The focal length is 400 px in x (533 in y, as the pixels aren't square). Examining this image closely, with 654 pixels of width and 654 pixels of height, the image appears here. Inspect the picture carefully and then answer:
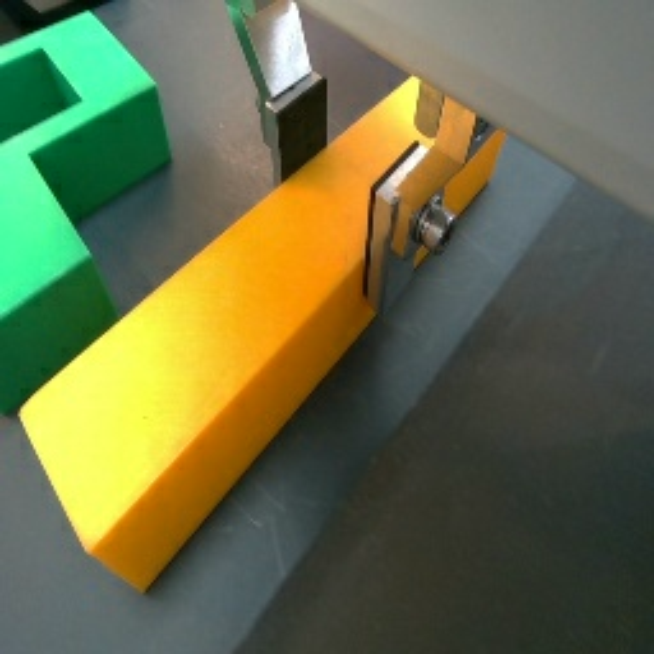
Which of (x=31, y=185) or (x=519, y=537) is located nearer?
(x=519, y=537)

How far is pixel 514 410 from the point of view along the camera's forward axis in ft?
0.351

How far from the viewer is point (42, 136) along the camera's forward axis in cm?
15.2

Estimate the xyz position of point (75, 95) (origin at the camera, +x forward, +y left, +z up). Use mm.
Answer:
(171, 106, 75)

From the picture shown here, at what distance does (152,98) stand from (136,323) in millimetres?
101

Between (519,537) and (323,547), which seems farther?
(323,547)

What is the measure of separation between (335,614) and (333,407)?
58mm

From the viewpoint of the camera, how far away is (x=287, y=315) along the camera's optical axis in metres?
0.110

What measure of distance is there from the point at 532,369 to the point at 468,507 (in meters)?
0.040

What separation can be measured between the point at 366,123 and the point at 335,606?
120mm

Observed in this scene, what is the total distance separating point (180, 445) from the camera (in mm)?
94

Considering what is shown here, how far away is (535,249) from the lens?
16.4 centimetres

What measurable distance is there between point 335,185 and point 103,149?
0.105 meters

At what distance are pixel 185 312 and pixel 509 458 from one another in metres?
0.089

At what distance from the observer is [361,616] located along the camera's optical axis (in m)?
0.089

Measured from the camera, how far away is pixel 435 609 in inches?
3.18

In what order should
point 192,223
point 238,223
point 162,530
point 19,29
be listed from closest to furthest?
point 162,530, point 238,223, point 192,223, point 19,29

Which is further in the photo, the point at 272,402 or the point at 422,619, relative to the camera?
the point at 272,402

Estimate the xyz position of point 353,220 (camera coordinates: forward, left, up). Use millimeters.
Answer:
(126, -11, 25)

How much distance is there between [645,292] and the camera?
0.110 metres

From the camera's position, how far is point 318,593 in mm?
101

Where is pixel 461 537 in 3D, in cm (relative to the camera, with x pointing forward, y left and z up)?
(8.9, -3.2, -3.6)

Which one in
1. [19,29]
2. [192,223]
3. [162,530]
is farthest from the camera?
[19,29]
